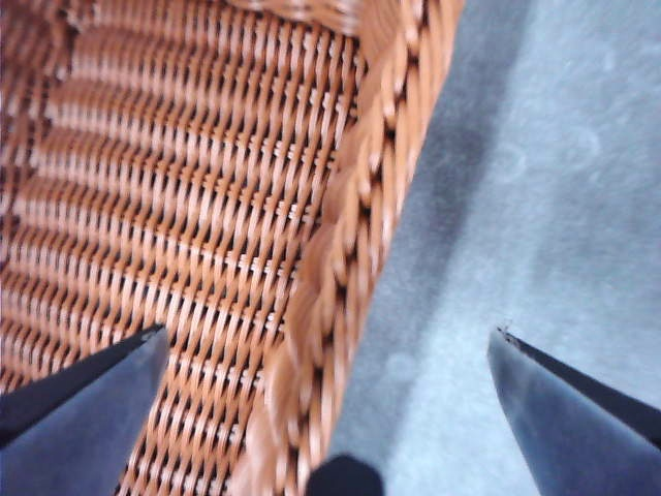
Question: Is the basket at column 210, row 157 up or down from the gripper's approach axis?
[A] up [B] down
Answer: [A] up

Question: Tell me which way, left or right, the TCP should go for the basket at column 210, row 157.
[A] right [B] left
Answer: [B] left

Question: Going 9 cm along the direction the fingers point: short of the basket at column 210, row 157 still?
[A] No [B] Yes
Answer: [A] No

